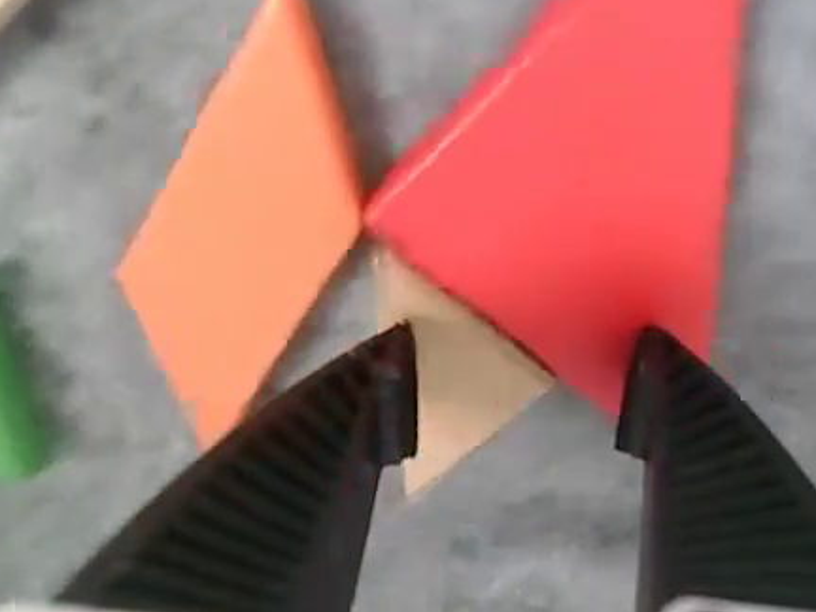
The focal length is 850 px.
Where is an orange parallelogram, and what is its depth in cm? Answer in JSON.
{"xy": [242, 220], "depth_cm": 12.0}
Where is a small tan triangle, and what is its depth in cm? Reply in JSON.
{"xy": [456, 390], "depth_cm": 13.4}
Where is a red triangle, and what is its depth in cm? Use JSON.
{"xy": [592, 155], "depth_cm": 11.4}
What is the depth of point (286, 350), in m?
0.133
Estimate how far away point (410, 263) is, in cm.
12.3
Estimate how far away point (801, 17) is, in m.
0.103
